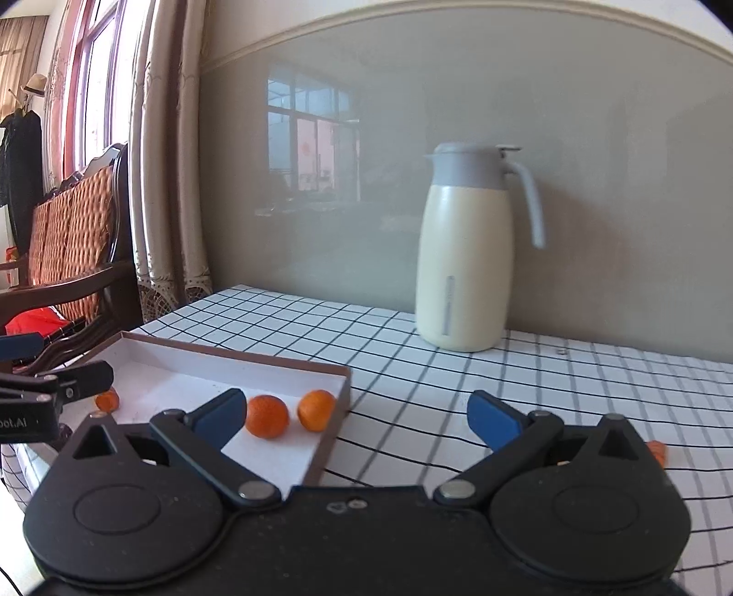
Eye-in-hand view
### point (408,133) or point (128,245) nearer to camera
Point (408,133)

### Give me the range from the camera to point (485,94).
0.425 metres

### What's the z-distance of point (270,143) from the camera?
0.620 metres

